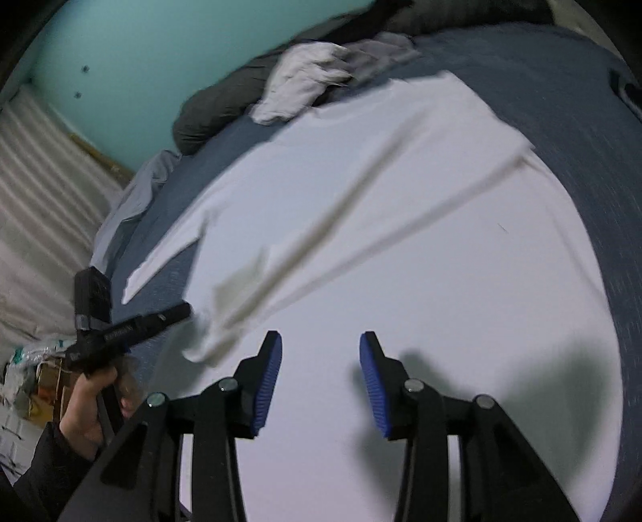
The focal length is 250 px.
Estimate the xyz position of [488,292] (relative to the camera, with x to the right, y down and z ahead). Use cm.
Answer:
(9.8, 1.0, 12.1)

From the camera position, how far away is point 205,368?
0.225 meters

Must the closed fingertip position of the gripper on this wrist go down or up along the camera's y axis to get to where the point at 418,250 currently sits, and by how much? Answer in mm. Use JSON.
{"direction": "up", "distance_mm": 54}

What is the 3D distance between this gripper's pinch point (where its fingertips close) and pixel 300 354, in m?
0.051

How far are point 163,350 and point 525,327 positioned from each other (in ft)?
1.313

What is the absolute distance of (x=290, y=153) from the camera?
0.349 metres

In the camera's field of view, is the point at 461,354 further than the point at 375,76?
No

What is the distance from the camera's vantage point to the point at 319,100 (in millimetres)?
448

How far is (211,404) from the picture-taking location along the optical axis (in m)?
0.065

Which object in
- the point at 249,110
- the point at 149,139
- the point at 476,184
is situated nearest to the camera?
the point at 476,184

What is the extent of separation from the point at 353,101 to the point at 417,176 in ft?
0.831

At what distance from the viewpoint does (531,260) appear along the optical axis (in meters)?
0.110

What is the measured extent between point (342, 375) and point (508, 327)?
0.344 feet

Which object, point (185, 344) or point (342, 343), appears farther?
point (185, 344)

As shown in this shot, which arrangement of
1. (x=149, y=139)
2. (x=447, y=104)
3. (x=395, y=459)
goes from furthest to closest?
(x=149, y=139) → (x=447, y=104) → (x=395, y=459)

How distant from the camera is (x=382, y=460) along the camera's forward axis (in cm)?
10.6

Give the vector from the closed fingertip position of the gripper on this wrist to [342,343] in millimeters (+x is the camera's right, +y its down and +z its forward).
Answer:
(13, 9, 31)

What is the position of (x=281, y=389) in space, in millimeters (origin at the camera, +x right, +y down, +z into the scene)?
(-29, 83, 165)

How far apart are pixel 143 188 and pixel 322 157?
1.294 m

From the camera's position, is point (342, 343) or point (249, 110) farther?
point (249, 110)

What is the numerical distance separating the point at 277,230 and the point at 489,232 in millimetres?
203

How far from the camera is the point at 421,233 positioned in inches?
6.55

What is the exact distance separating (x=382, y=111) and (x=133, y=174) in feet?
6.847

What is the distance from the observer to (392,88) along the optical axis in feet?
0.935

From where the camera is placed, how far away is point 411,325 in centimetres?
14.0

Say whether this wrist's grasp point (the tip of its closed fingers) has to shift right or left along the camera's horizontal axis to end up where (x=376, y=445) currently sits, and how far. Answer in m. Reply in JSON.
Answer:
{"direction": "right", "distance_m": 0.030}

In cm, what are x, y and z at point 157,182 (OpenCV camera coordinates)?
(-91.3, -52.3, 108.6)
